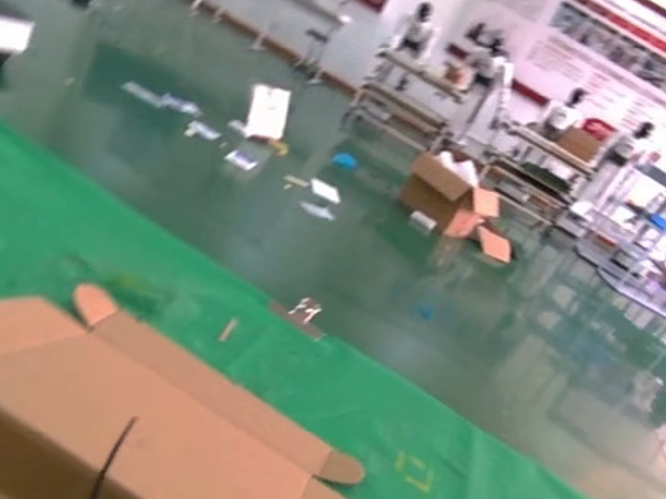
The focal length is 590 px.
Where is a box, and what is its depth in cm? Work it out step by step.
Location: (435, 192)
Opposite edges: (410, 179), (482, 221)
Span in pixels = √((482 − 410)² + (221 − 179)²) = 83 px
Actual span ≈ 62.5 cm
Distance from the camera = focal length × actual span ÷ span in pixels = 590 × 62.5 ÷ 83 = 444.3 cm
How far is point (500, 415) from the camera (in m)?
2.76
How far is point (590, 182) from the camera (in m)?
6.67
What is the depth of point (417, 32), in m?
6.70
